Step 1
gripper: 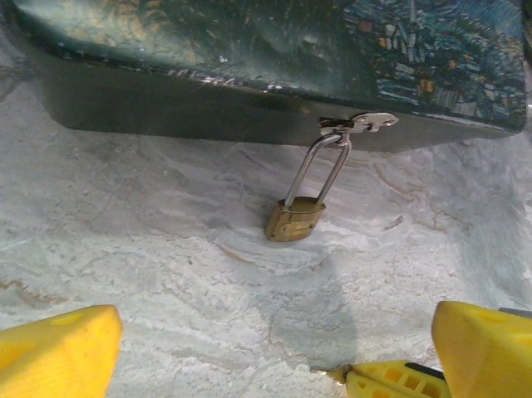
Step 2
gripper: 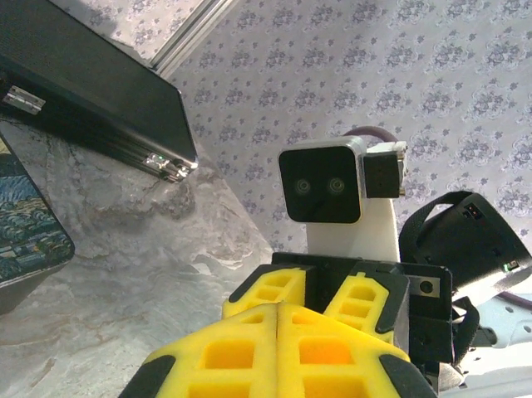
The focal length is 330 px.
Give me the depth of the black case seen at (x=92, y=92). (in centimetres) about 40.2 cm
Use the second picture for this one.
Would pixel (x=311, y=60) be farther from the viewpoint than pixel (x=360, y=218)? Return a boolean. true
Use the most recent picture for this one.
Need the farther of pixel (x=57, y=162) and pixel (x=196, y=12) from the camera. pixel (x=196, y=12)
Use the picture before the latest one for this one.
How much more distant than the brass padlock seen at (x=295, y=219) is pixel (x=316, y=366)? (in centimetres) about 3.1 cm
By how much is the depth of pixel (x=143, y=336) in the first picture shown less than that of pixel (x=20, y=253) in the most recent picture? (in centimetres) 4.8 cm
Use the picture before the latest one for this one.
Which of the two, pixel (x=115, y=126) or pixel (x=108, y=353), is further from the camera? pixel (x=115, y=126)
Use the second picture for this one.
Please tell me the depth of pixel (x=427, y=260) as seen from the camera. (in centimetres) about 21.1 cm
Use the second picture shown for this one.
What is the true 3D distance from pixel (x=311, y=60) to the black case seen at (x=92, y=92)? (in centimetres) about 46.1 cm
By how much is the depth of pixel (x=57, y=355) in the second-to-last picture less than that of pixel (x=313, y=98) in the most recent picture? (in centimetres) 63.9 cm
